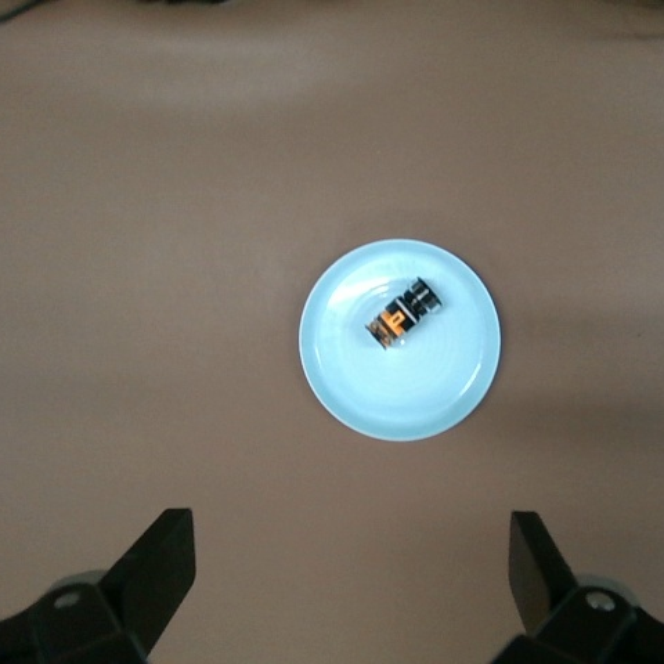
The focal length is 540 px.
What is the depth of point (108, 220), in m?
0.533
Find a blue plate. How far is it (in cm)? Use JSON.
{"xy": [411, 390], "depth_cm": 51.2}
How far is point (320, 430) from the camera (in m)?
0.529
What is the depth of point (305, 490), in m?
0.534
